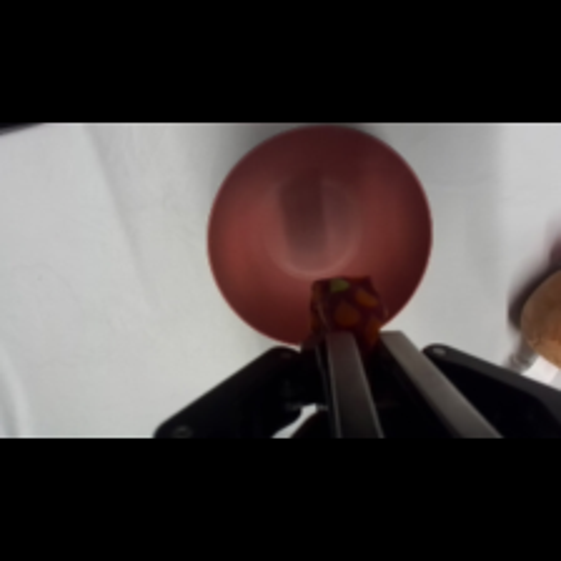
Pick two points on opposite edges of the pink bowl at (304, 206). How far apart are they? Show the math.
Real size ≈ 17.0 cm
Edges: (212, 259), (427, 201)
Size in the image = sqrt((427 - 212)^2 + (259 - 201)^2) = 223 px
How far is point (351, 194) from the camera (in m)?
0.272
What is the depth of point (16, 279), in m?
0.310
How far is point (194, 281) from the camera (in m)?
0.307
